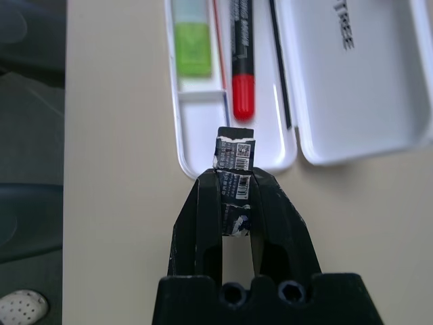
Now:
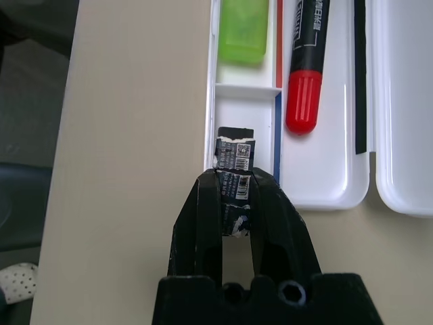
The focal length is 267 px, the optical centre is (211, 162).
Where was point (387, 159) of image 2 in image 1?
[306, 130]
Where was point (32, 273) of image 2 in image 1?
[29, 298]
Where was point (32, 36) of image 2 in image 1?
[14, 70]
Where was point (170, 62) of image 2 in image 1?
[142, 80]
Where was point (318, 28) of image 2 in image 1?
[247, 44]
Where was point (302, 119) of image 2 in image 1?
[243, 110]
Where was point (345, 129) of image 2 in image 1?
[277, 113]
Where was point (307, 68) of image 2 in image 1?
[242, 73]
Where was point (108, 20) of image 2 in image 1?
[91, 54]
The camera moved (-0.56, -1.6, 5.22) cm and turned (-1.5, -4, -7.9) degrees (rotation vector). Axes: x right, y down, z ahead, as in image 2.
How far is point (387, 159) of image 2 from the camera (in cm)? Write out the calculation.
Match in image 1: (306, 130)
Lens distortion: small
Corrected for the turn = (306, 130) rotated by (1.5, 4, 7.9) degrees = (332, 137)
Parallax in x = 332 - 387 = -55 px
Pixels from centre = 332 - 211 = 121 px
Depth = (focal length * move right - pixels from centre * move ahead) / parallax = (267 * (-0.56) - 121 * 5.22) / (-55) = (-149.52 - 631.62) / (-55) = -781.14 / (-55) = 14.2 cm
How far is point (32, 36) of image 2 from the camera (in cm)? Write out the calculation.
Match in image 1: (14, 70)
Lens distortion: small
Corrected for the turn = (14, 70) rotated by (1.5, 4, 7.9) degrees = (54, 42)
Parallax in x = 54 - 32 = 22 px
Pixels from centre = 54 - 211 = -157 px
Depth = (focal length * move right - pixels from centre * move ahead) / parallax = (267 * (-0.56) - (-157) * 5.22) / 22 = (-149.52 - (-819.54)) / 22 = 670.02 / 22 = 30.5 cm
